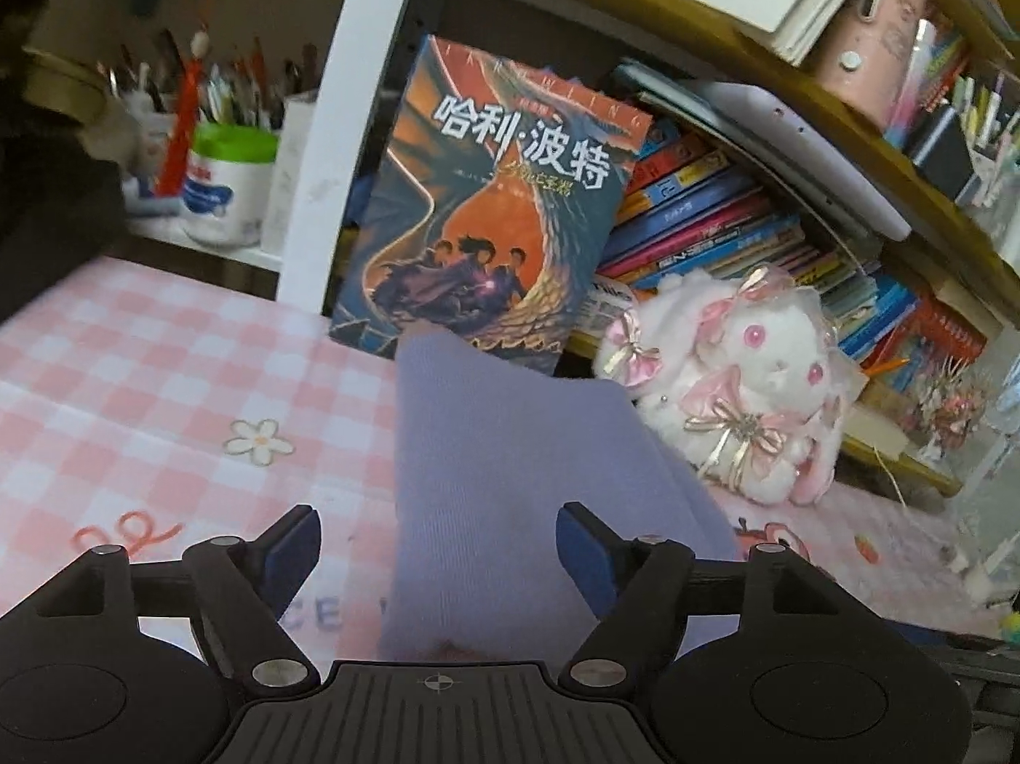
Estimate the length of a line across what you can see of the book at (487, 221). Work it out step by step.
Physical span ≈ 16.2 cm
Endpoints: (374, 183), (600, 259)
Span in pixels = sqrt((600 - 374)^2 + (259 - 183)^2) = 238 px
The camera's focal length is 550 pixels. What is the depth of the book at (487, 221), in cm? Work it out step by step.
Depth = focal length * physical span / span in pixels = 550 * 16.2 / 238 = 37.4 cm
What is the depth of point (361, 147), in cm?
34.9
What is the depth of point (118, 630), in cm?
6.2
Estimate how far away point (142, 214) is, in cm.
45.4
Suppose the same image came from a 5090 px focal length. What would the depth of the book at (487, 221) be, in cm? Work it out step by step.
Depth = focal length * physical span / span in pixels = 5090 * 16.2 / 238 = 346.5 cm
